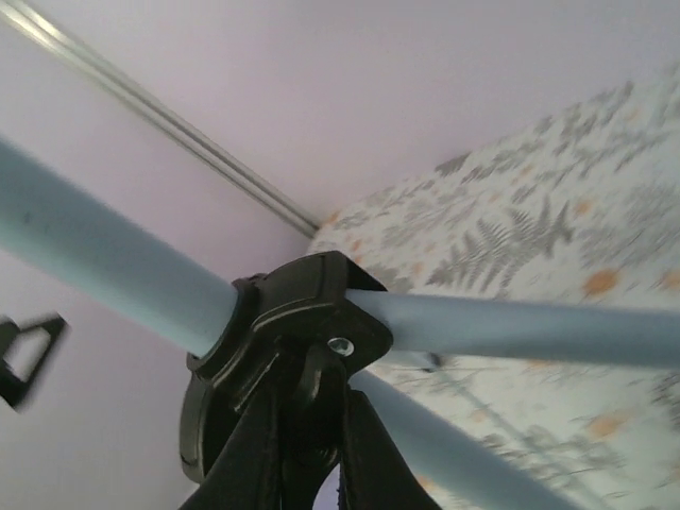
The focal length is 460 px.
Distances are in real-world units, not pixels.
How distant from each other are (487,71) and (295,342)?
46.9 centimetres

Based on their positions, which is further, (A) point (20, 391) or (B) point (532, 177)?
(B) point (532, 177)

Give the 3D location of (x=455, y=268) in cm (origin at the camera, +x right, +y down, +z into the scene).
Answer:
(11.7, 1.4, 47.9)

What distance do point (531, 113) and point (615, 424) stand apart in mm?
341

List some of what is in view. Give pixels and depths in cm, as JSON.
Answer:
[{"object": "pole", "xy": [12, 218], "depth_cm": 7.4}, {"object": "leg", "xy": [555, 332], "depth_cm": 10.0}]

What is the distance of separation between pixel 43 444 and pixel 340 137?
0.580m

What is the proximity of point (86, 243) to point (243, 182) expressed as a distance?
74.5 cm

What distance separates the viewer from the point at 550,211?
423mm

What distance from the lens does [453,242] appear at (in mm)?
506

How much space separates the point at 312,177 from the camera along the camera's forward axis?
0.759m

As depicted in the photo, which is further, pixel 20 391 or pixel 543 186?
pixel 543 186

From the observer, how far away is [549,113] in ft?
1.639

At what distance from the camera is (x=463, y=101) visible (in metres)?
0.524

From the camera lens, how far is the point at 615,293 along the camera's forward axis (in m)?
0.332

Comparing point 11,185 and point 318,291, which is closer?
point 11,185

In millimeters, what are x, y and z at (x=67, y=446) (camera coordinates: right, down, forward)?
(-371, 261, 587)

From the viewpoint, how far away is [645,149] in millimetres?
384

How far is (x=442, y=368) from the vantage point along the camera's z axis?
0.411m
